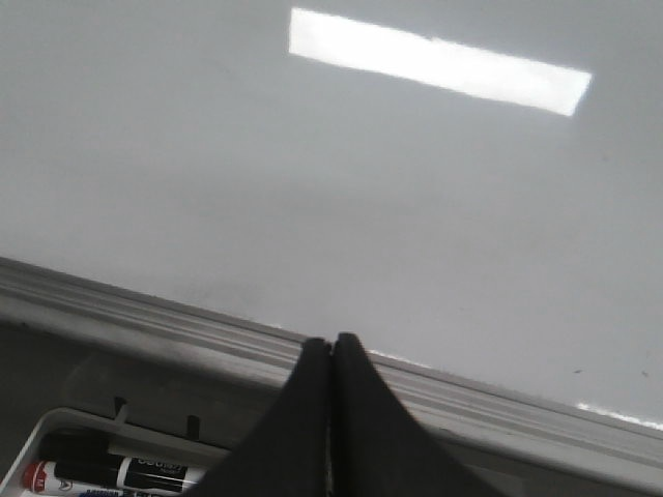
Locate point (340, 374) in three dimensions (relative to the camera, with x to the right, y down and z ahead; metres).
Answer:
(0.001, 0.025, 0.094)

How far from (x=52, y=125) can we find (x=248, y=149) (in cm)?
7.8

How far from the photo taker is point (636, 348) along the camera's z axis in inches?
7.95

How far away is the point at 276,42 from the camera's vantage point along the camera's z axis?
234 mm

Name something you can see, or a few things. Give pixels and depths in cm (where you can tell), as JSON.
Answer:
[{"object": "board", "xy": [363, 186], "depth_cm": 21.4}, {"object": "white tray", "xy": [93, 456]}]

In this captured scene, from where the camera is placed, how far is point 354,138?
22.1 cm

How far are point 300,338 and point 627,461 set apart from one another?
0.127 metres

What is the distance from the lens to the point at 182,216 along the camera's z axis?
0.652 feet

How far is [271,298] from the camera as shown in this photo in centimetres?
19.3

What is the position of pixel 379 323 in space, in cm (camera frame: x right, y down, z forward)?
(1.7, 3.3, 19.5)

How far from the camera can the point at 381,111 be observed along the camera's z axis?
228mm

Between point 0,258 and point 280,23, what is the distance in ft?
0.503

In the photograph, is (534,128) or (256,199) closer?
(256,199)

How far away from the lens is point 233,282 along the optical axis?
0.193m

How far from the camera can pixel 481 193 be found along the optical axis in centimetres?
21.8

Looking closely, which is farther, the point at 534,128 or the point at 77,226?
the point at 534,128

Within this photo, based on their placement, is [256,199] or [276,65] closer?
[256,199]

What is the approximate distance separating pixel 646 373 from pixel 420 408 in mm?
91
